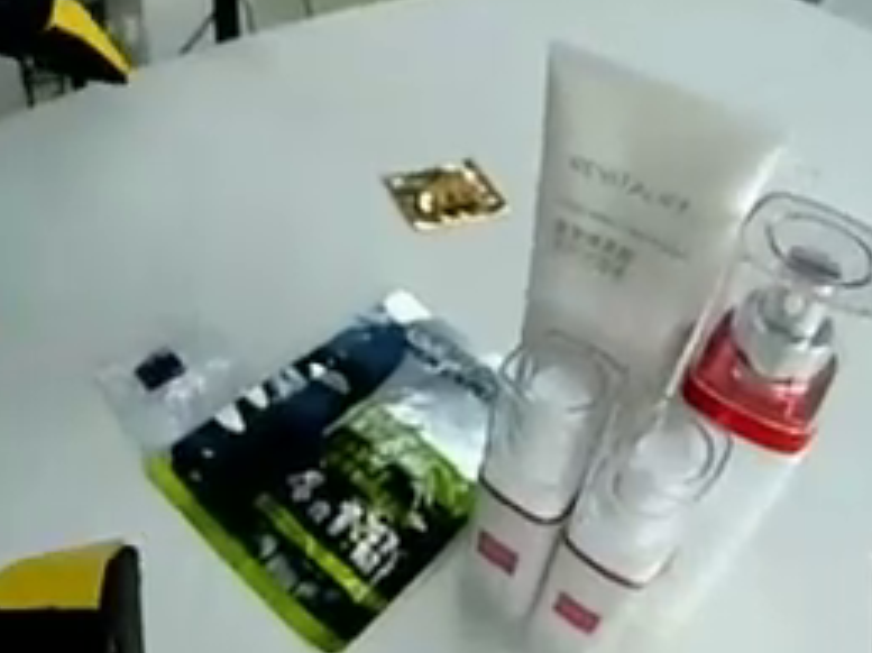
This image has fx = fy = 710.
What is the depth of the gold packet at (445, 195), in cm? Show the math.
Physical size ≈ 6.6 cm
Opposite edges: (396, 204), (496, 186)
Size in the image = sqrt((496 - 396)^2 + (204 - 186)^2) = 102 px
Depth = focal length * physical size / size in the image = 710 * 6.6 / 102 = 45.9 cm
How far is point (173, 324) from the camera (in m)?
0.331
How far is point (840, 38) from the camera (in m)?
0.902
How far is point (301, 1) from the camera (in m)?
2.802
